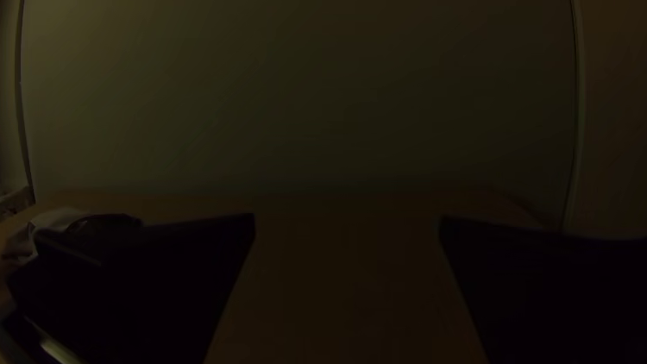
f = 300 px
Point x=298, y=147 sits 591 mm from the camera.
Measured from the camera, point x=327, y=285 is 310 mm away.
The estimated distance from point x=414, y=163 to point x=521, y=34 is 376 mm.
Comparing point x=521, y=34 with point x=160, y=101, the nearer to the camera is point x=521, y=34.
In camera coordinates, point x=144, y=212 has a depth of 522 mm.
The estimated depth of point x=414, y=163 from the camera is 580 mm.
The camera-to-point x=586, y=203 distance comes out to 528 mm.
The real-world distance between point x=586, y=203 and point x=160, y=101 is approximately 1063 mm.
